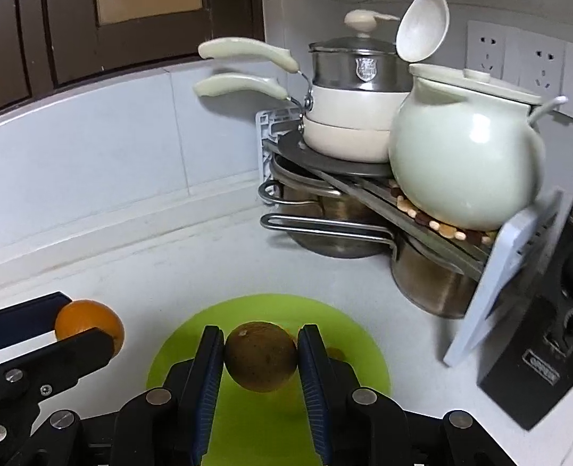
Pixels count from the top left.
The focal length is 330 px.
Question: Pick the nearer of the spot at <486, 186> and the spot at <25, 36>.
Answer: The spot at <486, 186>

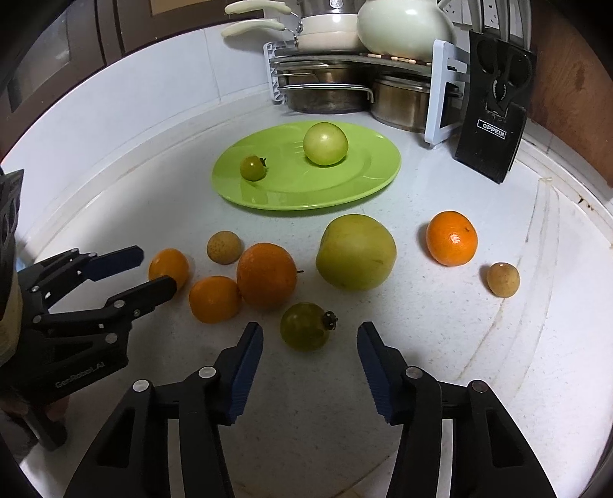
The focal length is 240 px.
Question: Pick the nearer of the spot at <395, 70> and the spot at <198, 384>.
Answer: The spot at <198, 384>

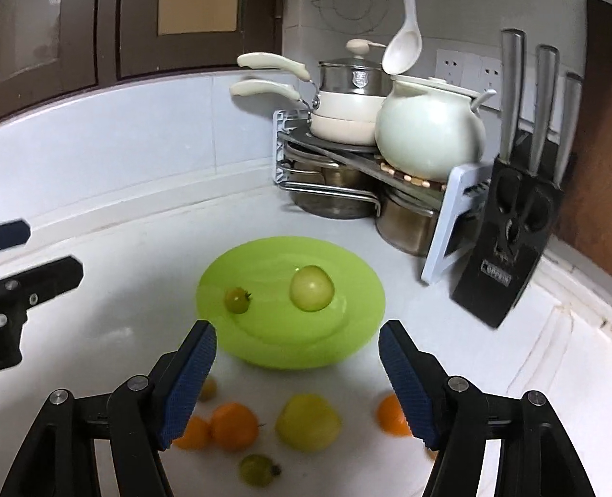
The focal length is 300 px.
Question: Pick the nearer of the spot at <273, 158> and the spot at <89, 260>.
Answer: The spot at <89, 260>

